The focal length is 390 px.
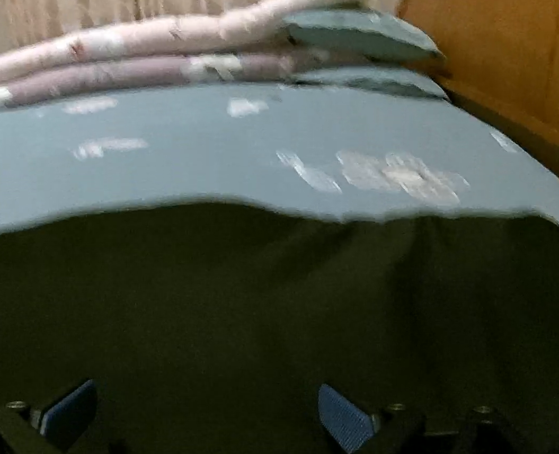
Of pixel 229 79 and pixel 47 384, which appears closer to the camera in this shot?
pixel 47 384

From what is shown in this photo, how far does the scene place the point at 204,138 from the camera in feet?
1.77

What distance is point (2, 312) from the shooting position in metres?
0.21

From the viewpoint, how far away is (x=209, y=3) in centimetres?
217.8

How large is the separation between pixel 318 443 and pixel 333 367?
0.141 feet

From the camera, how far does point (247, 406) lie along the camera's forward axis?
0.554ft

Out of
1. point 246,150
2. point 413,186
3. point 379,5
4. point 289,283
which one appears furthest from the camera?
point 379,5

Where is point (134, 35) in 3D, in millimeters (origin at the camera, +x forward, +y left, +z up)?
(992, 383, 570)

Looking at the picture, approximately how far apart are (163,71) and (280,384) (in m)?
1.03

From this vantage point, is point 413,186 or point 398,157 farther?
point 398,157

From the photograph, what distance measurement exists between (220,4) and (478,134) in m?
2.07

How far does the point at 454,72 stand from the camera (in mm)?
952

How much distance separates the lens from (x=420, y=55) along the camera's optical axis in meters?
0.97

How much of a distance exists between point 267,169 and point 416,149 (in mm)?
241

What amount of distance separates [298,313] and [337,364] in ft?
0.14

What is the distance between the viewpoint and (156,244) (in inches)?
10.99

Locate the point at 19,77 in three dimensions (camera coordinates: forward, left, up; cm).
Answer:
(102.7, 80.6, 53.3)

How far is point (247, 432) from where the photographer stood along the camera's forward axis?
0.514ft

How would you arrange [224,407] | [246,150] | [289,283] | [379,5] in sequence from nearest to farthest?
[224,407], [289,283], [246,150], [379,5]

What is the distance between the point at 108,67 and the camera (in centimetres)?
101.4

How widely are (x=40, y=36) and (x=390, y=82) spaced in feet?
8.33

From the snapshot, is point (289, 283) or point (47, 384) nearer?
point (47, 384)

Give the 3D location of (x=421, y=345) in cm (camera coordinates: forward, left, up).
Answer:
(19.7, -7.9, -6.0)
